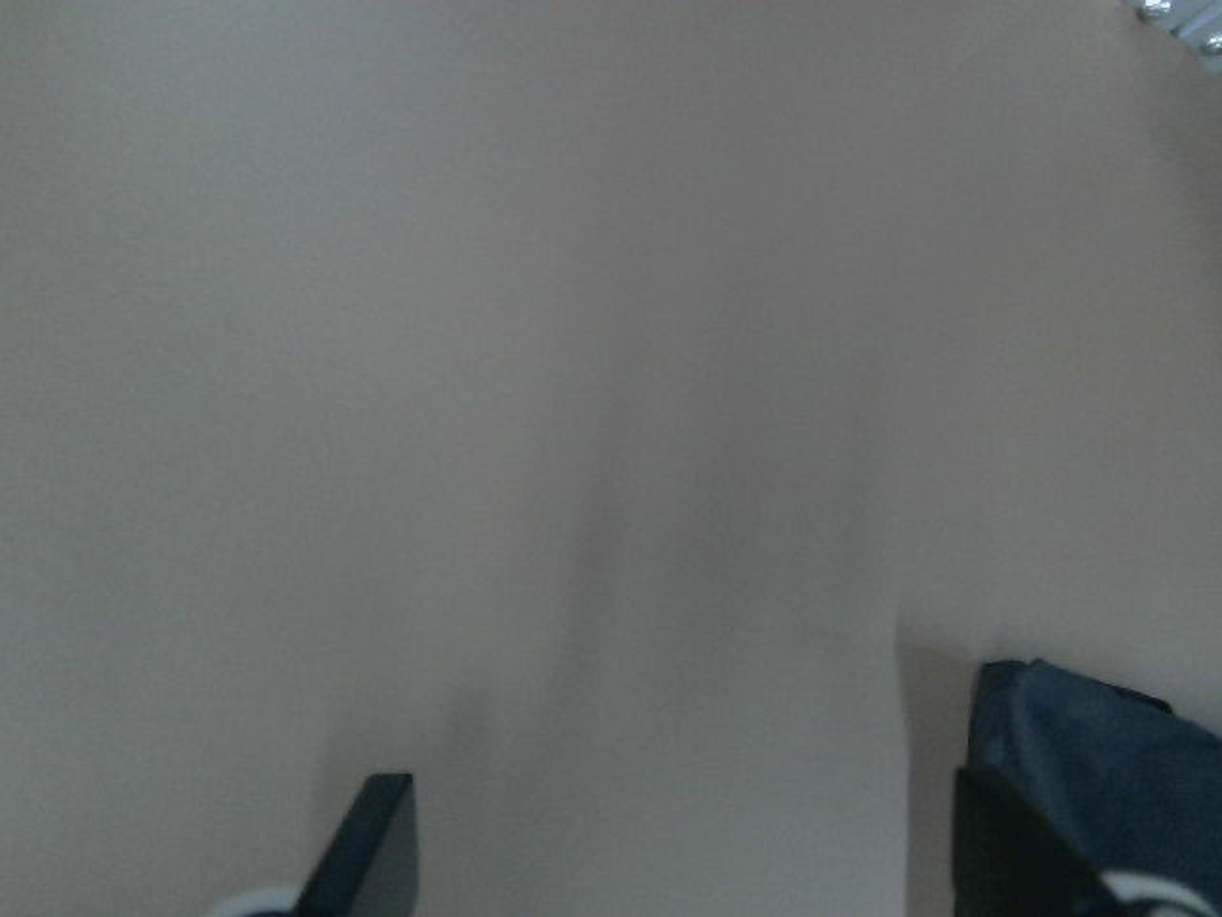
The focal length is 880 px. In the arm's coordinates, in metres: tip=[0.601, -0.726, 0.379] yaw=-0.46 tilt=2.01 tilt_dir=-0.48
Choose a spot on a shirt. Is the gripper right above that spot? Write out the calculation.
Shirt: at (1089, 767)
Where the gripper would land: (684, 778)
Offset right in the image: about 0.115 m
Offset up in the image: about 0.031 m
Image right, in the arm's axes = (cos(yaw), sin(yaw)) = (cos(-0.46), sin(-0.46)) = (0.896, -0.444)
Image up, in the arm's axes = (-sin(yaw), cos(yaw)) = (0.444, 0.896)
Move = offset right * image right + offset up * image up = 0.115 * (0.896, -0.444) + 0.031 * (0.444, 0.896) = (0.117, -0.023) m
Goal = tip + move = (0.601, -0.726) + (0.117, -0.023) = (0.718, -0.749) m
Distance to move = sqrt(0.117^2 + (-0.023)^2) = 0.119 m
Lined up (within 0.02 m)? 0.119 >= 0.02, so no
